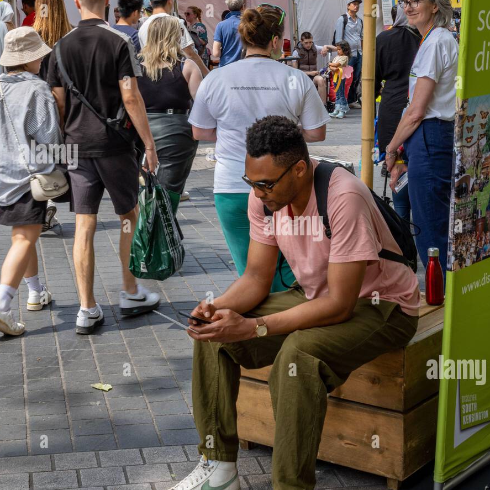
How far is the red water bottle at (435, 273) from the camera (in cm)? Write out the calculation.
Opposite edges: (434, 247), (434, 306)
Physical size ~ 27.4 cm
Apparent size = 306 - 247 = 59 px
Focal length ~ 930 px
Depth = focal length * physical size / apparent size = 930 * 27.4 / 59 = 431.9 cm
